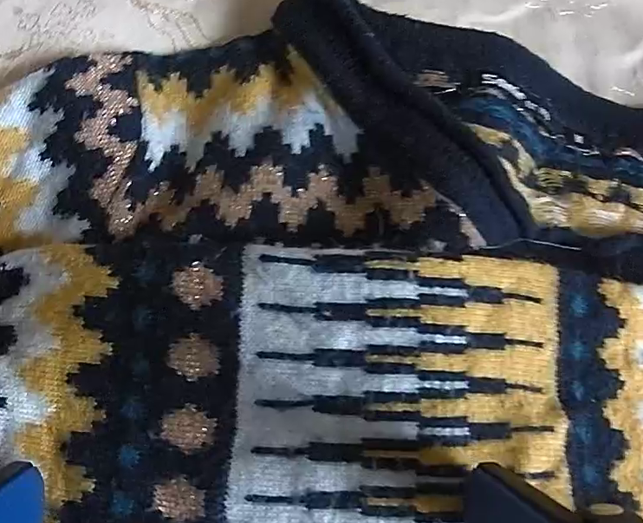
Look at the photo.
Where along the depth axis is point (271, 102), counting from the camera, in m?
0.196 meters
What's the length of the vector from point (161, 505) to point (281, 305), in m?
0.057 meters
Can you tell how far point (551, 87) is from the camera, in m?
0.214 meters
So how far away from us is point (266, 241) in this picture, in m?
0.176 meters
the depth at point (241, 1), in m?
0.221 meters
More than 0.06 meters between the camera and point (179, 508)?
yes
